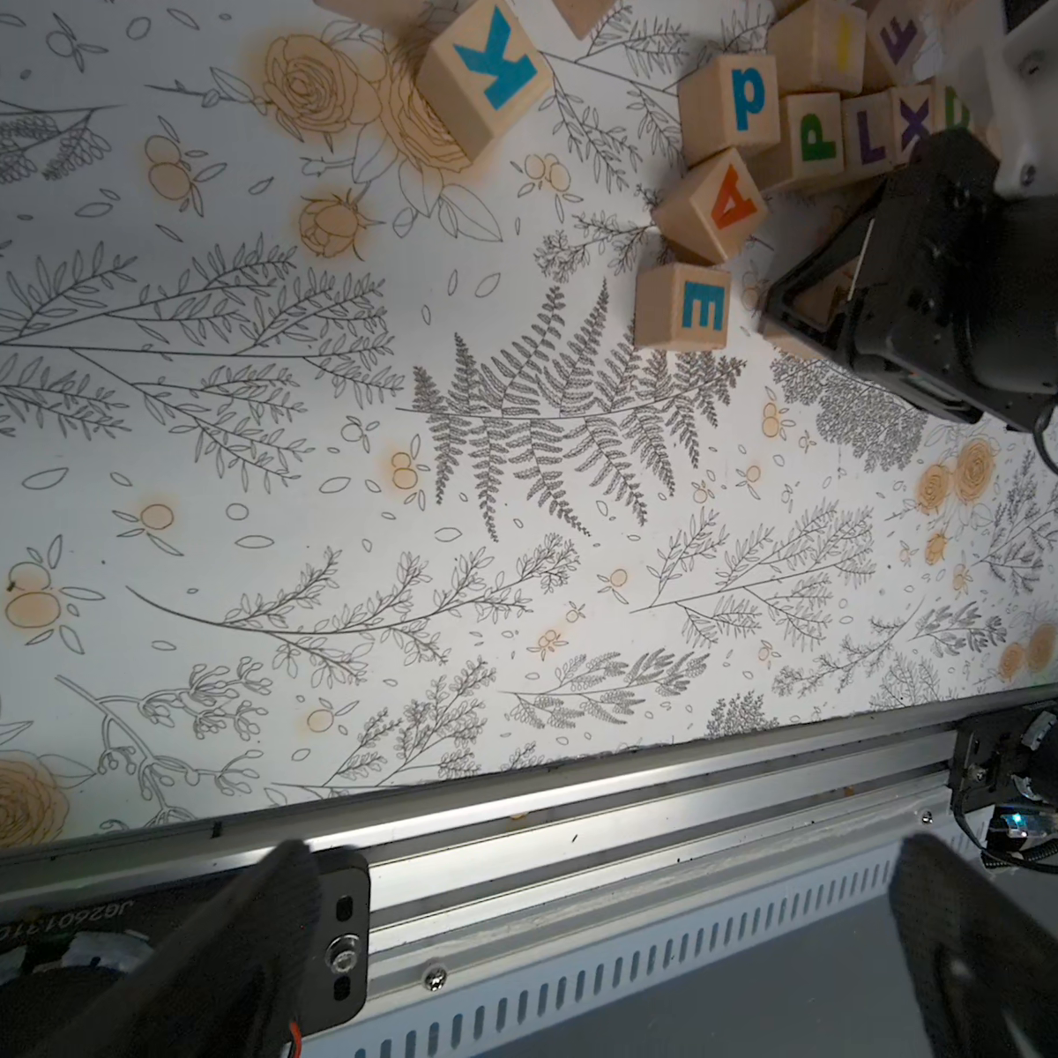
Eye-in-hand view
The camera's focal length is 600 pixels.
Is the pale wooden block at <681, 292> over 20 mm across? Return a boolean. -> true
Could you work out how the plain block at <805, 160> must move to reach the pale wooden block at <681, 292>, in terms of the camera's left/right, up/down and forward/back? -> left 54 mm, down 58 mm and back 15 mm
